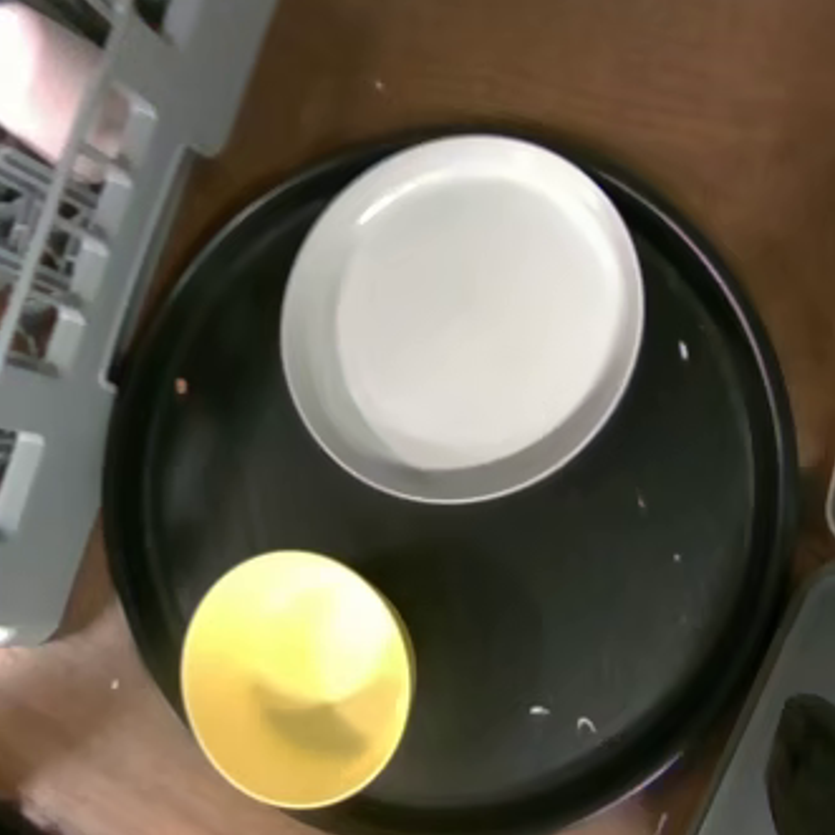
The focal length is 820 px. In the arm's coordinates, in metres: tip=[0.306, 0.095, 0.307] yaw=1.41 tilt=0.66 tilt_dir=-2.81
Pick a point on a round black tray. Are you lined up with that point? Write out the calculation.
Round black tray: at (586, 591)
Going straight down, the gripper lands at: (605, 599)
Gap right in the picture ≈ -0.009 m
Gap up in the picture ≈ 0.004 m
Picture right, in the arm's axes = (cos(yaw), sin(yaw)) = (cos(1.41), sin(1.41)) = (0.160, 0.987)
Picture up, in the arm's axes = (-sin(yaw), cos(yaw)) = (-0.987, 0.160)
Move = gap right × picture right + gap up × picture up = -0.009 × (0.160, 0.987) + 0.004 × (-0.987, 0.160) = (-0.005, -0.008) m
Goal = tip + move = (0.306, 0.095) + (-0.005, -0.008) = (0.301, 0.087) m
Length of the move = √((-0.005)² + (-0.008)²) = 0.009 m
Lined up (within 0.02 m)? 0.009 < 0.02, so yes
